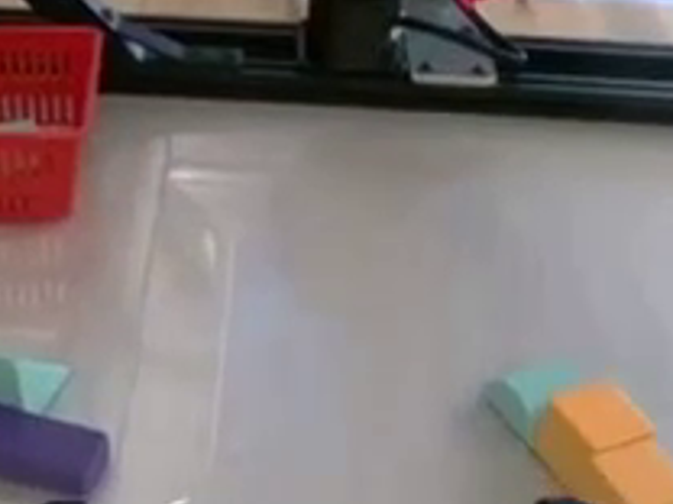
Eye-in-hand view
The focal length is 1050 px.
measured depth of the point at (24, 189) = 50.5 centimeters.
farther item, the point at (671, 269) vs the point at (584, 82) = The point at (584, 82).
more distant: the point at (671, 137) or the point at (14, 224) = The point at (671, 137).
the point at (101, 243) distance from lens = 50.9 centimeters.
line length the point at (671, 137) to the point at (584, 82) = 5.9 centimeters.
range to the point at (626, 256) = 53.3 centimeters.
